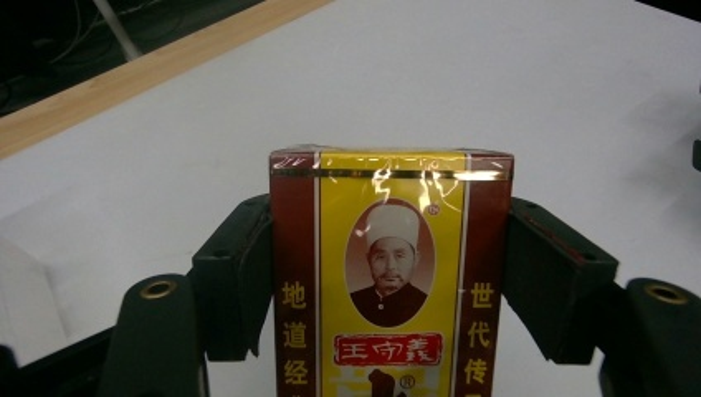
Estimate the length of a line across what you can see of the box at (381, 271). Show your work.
Physical size ≈ 5.3 cm
Edge pixels: (275, 271), (500, 271)
Size in the image = 500 − 275 = 225 px
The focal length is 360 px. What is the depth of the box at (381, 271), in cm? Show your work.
Distance from the camera = focal length × physical size / size in the image = 360 × 5.3 / 225 = 8.5 cm
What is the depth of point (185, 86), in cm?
31.8
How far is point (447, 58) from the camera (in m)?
0.320
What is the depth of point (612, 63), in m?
0.305
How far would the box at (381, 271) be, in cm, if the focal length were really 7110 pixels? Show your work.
Distance from the camera = focal length × physical size / size in the image = 7110 × 5.3 / 225 = 167.5 cm
